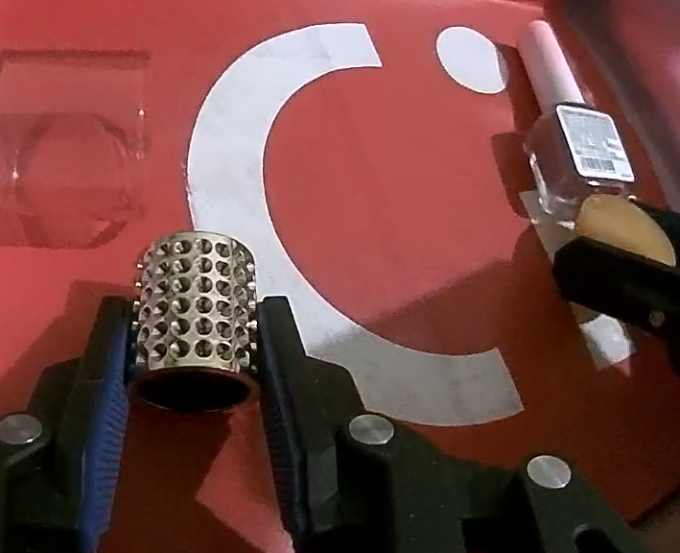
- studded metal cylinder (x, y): x=197, y=322
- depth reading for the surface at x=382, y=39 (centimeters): 20.0
